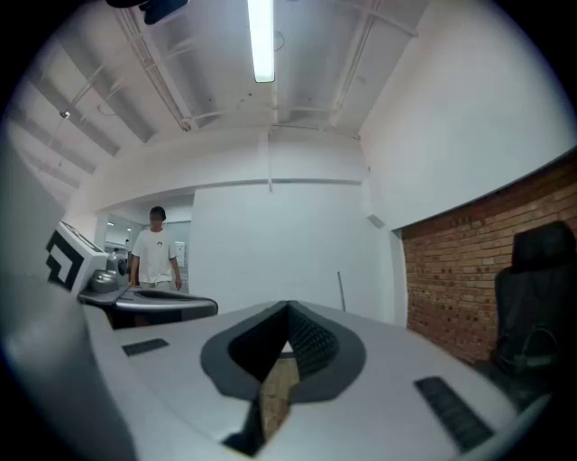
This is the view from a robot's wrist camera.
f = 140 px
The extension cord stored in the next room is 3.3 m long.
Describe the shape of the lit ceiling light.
Long, narrow rectangle
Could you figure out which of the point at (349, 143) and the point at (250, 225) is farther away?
My answer is the point at (349, 143).
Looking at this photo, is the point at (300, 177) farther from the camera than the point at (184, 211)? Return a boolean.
false
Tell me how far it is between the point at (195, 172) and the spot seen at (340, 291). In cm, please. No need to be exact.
About 231 cm.
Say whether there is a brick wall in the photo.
Yes, there is a brick wall on the right.
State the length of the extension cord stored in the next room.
3.3 m
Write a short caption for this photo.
Person standing in a white-walled room
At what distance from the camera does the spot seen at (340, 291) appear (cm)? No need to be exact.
Roughly 137 cm.
